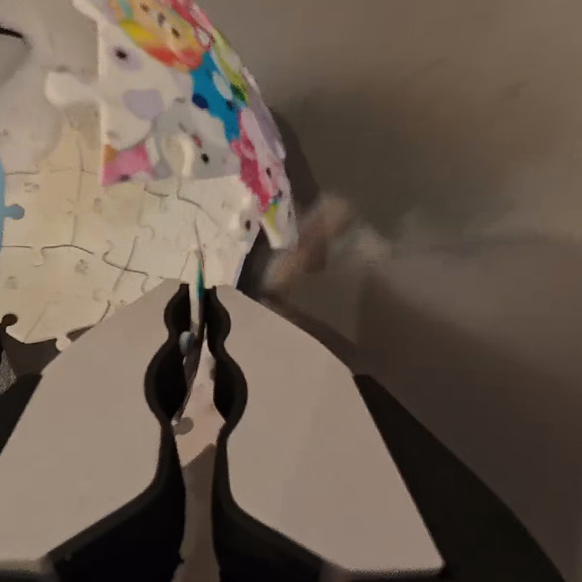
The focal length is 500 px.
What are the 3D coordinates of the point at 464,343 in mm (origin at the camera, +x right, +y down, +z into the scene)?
(38, 13, 126)

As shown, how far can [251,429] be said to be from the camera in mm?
81

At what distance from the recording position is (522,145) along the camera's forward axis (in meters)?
0.119

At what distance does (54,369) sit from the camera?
0.087 m

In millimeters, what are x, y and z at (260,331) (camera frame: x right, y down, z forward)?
(-8, 9, 106)

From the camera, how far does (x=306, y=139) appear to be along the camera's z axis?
5.95 inches

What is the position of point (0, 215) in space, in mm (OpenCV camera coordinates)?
(-173, -45, 275)

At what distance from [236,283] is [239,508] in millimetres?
102

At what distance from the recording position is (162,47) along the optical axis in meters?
0.079

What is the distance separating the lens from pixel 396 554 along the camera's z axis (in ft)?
0.216

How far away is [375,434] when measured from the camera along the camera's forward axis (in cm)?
8.5

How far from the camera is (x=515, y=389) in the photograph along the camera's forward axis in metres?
0.119

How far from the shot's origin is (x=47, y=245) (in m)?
0.168

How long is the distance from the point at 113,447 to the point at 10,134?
0.132 metres
